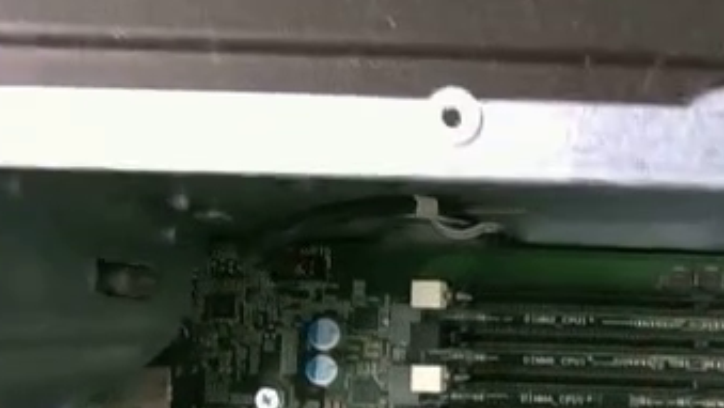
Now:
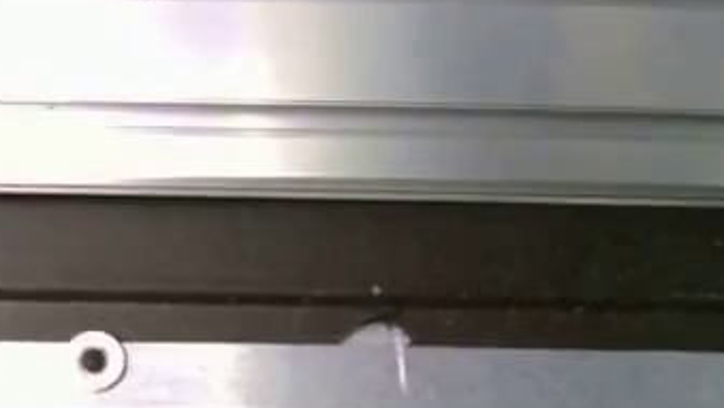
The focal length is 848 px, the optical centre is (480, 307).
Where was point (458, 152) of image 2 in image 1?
hidden
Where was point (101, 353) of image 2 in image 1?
[456, 112]
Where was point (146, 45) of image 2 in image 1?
out of view
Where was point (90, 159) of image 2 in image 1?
hidden
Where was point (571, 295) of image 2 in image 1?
out of view
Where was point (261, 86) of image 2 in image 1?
out of view
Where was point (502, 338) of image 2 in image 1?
out of view
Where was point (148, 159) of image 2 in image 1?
hidden
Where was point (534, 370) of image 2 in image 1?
out of view
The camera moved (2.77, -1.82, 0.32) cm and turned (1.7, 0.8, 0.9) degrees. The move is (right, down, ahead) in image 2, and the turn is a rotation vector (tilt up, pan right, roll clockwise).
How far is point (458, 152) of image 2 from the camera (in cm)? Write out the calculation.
In image 1: hidden, so can't triangulate
Estimated depth: about 24.6 cm
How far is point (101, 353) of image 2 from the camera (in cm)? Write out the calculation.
In image 1: (456, 112)
Lens distortion: small
With the camera's turn undone = (456, 112) rotated by (-1.7, -0.8, -0.9) degrees = (441, 139)
Shift in x = 441 - 101 = 340 px
Pixels from centre = 441 - 480 = -39 px
Depth = (focal length * move right - pixels from centre * move ahead) / shift = (848 * 2.77 - (-39) * 0.32) / 340 = (2348.96 - (-12.48)) / 340 = 2361.44 / 340 = 6.9 cm
